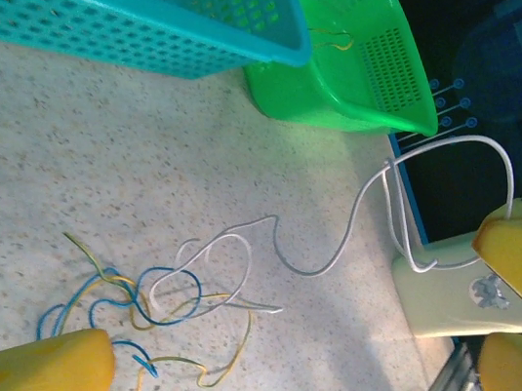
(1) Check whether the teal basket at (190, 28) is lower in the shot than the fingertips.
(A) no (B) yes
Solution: A
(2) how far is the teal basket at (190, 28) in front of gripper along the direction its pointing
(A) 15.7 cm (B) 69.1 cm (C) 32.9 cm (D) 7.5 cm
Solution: A
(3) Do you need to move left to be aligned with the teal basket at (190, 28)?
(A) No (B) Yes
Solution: B
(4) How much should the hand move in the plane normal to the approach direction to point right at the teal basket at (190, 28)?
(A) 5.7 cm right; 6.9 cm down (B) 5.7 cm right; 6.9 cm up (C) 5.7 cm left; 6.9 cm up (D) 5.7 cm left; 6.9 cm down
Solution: C
